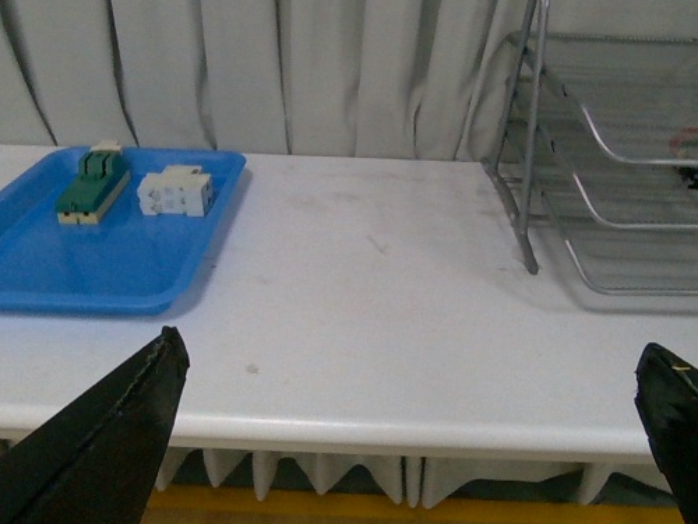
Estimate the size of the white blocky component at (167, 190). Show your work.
Real size ≈ 8.7 cm
Edge pixels: (137, 190), (212, 190)
Apparent size = 212 − 137 = 75 px
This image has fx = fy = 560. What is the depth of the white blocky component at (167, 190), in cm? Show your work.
Distance from the camera = focal length × real size ÷ apparent size = 560 × 8.7 ÷ 75 = 65.0 cm
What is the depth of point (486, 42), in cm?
67.4
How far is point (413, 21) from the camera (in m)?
0.673
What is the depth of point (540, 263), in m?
0.587
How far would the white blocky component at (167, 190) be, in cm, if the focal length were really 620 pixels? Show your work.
Distance from the camera = focal length × real size ÷ apparent size = 620 × 8.7 ÷ 75 = 71.9 cm
